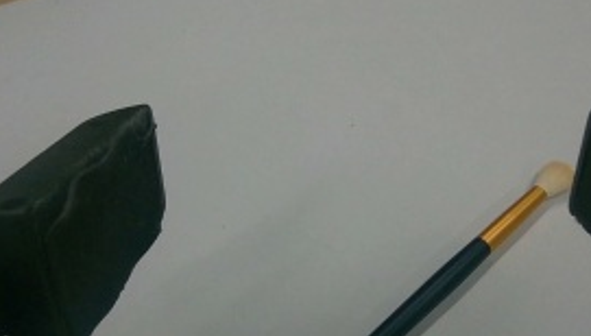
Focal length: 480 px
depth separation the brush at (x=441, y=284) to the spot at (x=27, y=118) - 10 cm
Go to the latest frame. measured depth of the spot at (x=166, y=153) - 22 cm
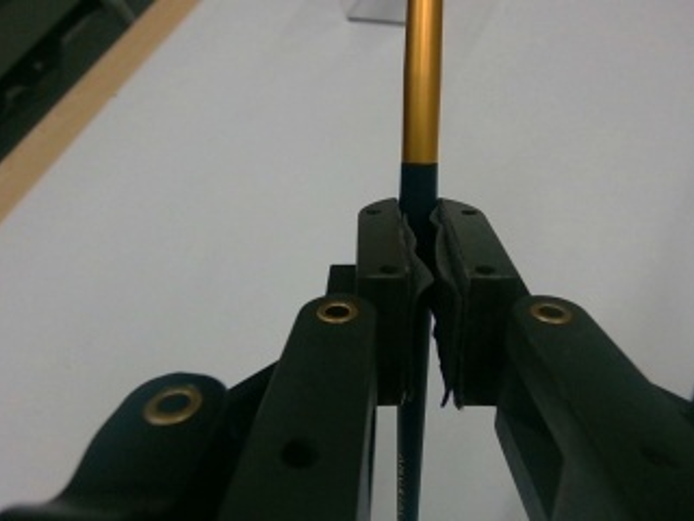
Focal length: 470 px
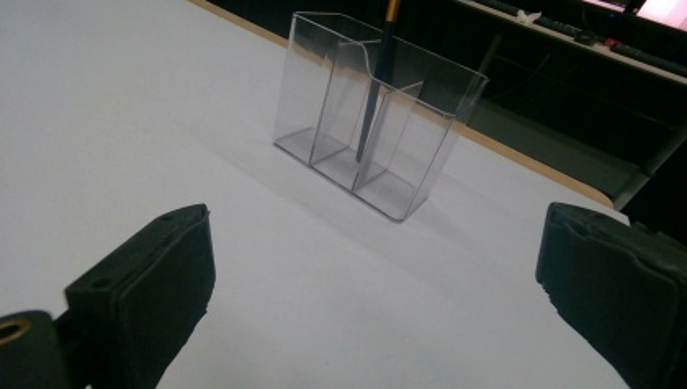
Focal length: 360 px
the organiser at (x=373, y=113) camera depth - 23 cm
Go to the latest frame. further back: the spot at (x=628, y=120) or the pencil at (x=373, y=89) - the spot at (x=628, y=120)
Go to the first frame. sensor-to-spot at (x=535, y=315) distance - 15 cm
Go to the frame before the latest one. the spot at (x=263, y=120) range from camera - 31 cm
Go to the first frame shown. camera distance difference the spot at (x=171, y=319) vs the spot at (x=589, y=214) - 8 cm
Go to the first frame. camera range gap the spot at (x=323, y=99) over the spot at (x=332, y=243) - 6 cm
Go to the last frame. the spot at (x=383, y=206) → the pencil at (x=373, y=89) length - 8 cm
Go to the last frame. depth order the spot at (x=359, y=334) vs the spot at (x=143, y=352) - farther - the spot at (x=359, y=334)
